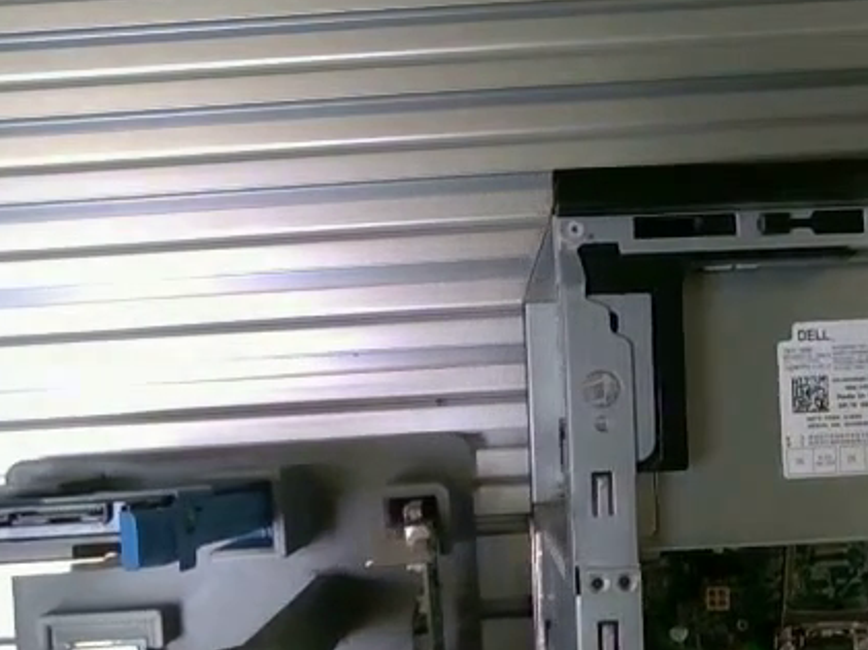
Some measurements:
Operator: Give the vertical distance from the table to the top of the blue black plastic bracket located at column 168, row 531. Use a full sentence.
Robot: The top of the blue black plastic bracket located at column 168, row 531 is 16.3 centimeters above the table.
